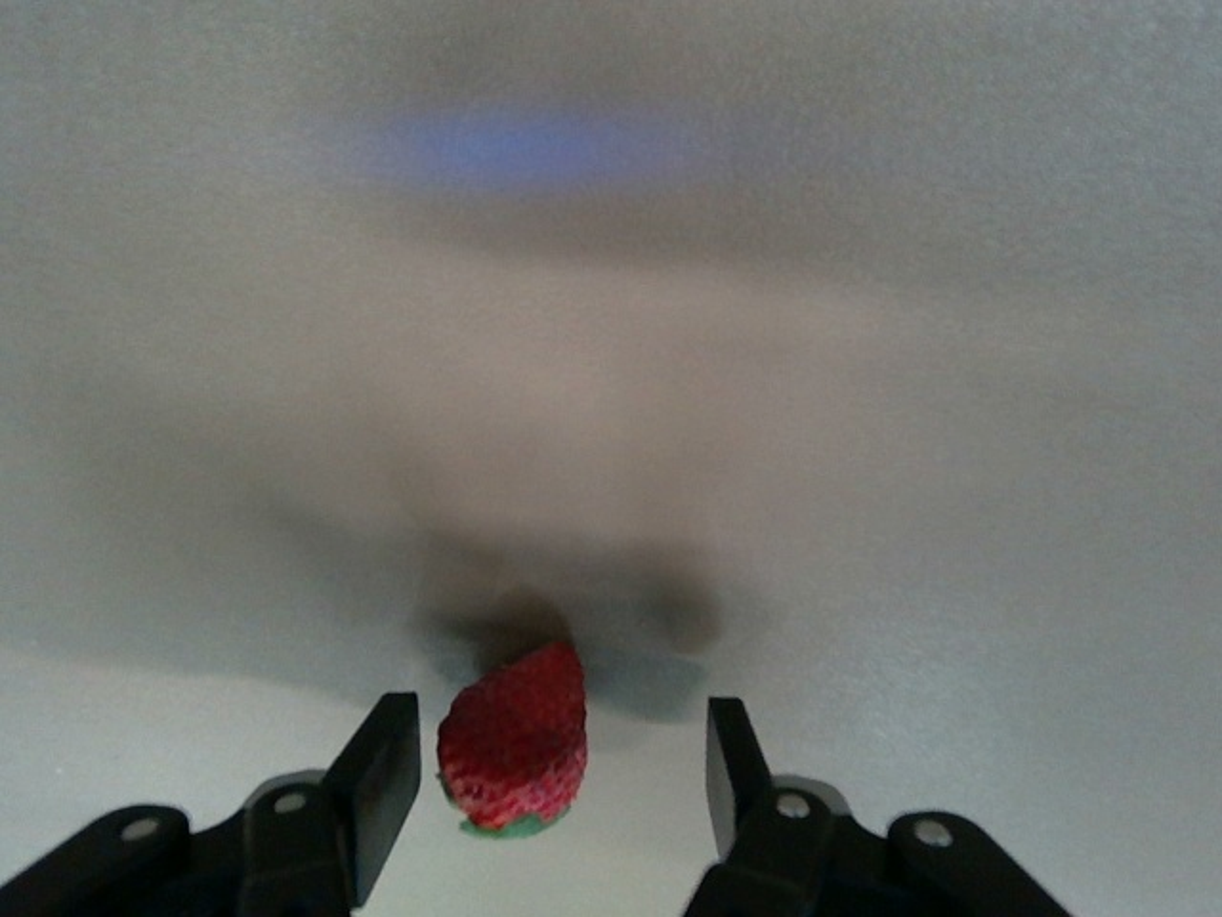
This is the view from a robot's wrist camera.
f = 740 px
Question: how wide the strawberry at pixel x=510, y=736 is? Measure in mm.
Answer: 29 mm.

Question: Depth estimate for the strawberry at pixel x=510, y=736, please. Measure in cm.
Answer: 14.3 cm.

